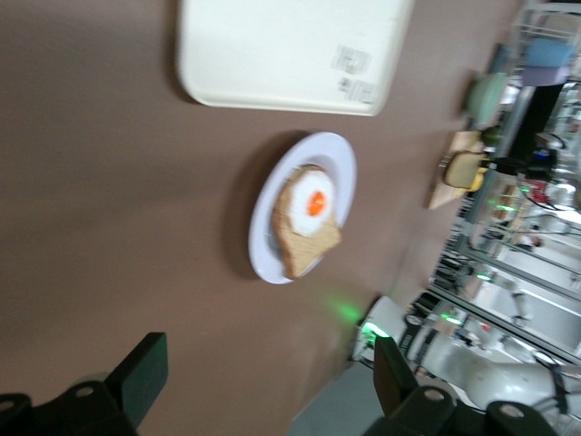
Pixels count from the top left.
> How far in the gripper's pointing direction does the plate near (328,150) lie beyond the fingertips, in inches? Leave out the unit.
12
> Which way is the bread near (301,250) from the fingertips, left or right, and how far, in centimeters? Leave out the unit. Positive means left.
-2
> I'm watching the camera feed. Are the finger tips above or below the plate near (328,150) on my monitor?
below
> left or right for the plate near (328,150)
right
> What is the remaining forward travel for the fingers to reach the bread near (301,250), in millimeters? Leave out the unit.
331
